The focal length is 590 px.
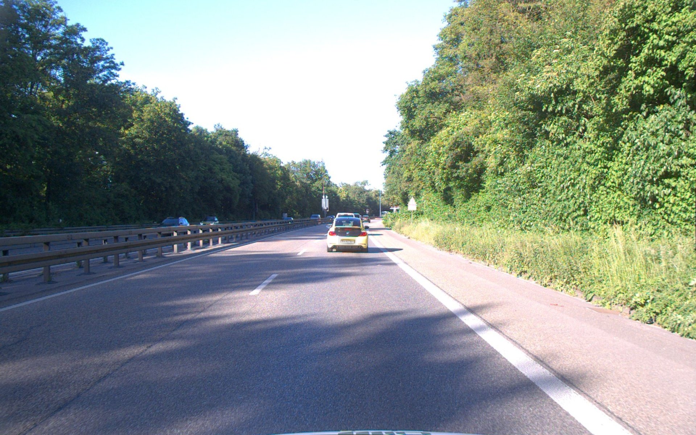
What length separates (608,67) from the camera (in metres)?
15.6

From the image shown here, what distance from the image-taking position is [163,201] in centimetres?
6750

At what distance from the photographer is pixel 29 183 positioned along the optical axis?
1628 inches

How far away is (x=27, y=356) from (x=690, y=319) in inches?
328

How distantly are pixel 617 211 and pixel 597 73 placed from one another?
382 cm

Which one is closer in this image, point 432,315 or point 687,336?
point 687,336

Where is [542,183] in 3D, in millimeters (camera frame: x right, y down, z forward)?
(7198, -1092, 22378)

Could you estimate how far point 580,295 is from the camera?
1223 centimetres

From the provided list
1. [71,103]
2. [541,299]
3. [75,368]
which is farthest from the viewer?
[71,103]

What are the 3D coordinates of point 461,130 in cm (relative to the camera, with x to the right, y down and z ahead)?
(627, -460, 3400)

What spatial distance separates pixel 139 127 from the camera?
62.6 meters

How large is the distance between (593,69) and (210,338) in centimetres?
1166

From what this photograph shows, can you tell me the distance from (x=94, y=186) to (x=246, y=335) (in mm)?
54331

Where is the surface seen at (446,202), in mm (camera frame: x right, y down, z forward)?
(7702, -899, 48585)

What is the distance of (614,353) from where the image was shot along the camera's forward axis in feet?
22.1

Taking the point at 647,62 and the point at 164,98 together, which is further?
the point at 164,98

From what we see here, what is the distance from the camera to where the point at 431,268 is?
17.7 m

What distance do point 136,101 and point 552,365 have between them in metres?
67.2

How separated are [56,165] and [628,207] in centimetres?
4448

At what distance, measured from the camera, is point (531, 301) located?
10766 millimetres

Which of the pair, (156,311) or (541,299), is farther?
(541,299)

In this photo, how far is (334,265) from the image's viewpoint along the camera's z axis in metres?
18.5

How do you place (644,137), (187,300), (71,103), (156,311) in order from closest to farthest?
1. (156,311)
2. (187,300)
3. (644,137)
4. (71,103)
